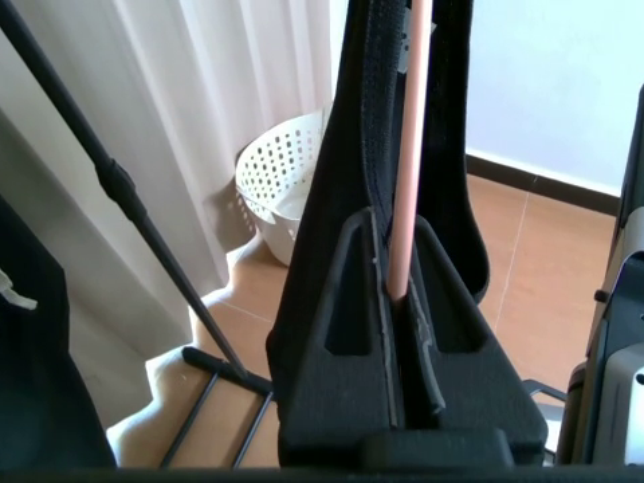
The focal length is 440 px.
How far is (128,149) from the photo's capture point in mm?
818

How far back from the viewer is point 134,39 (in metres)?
0.73

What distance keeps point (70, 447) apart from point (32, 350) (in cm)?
10.8

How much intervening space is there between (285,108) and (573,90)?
2.728 feet

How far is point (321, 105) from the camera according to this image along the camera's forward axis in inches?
55.31

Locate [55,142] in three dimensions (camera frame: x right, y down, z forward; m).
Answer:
(-0.396, -0.148, 0.678)

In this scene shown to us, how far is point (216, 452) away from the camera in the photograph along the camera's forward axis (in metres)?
1.13

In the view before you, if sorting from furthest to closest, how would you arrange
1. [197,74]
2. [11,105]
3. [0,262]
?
[197,74], [11,105], [0,262]

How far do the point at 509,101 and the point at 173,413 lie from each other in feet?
4.42

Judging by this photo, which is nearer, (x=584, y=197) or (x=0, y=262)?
(x=0, y=262)

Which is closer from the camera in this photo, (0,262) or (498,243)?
(0,262)

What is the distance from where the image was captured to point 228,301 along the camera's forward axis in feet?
4.54

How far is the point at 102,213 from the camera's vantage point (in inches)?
31.91

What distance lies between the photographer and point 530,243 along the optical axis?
55.71 inches

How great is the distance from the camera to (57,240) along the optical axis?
751 millimetres

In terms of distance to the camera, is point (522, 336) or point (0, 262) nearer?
point (0, 262)

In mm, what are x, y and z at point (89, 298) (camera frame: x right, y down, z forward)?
(-452, 111, 883)

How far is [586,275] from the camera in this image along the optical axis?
52.09 inches

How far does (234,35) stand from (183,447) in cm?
100.4

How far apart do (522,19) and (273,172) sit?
82.3cm

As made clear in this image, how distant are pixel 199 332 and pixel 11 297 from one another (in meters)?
0.89

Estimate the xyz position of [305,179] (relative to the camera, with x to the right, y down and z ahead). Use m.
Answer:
(-0.052, -0.208, 1.462)

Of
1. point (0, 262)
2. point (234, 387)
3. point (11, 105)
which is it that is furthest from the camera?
point (234, 387)
